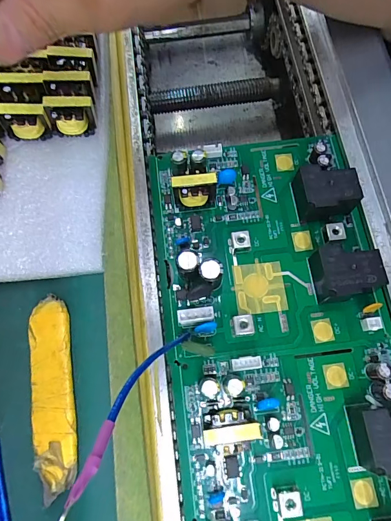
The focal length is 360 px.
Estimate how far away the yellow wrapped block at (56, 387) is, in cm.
17.8
